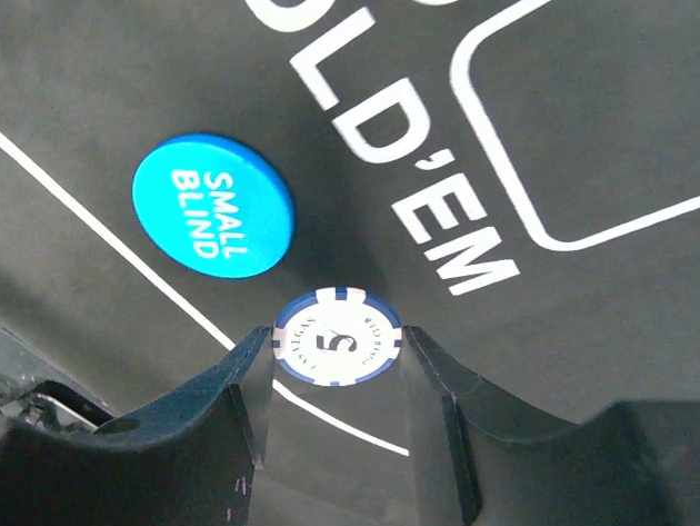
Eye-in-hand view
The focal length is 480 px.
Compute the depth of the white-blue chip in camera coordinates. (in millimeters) 147
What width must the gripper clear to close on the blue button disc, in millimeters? 49
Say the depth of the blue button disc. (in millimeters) 143
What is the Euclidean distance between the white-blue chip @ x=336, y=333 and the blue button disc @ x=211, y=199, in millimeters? 55
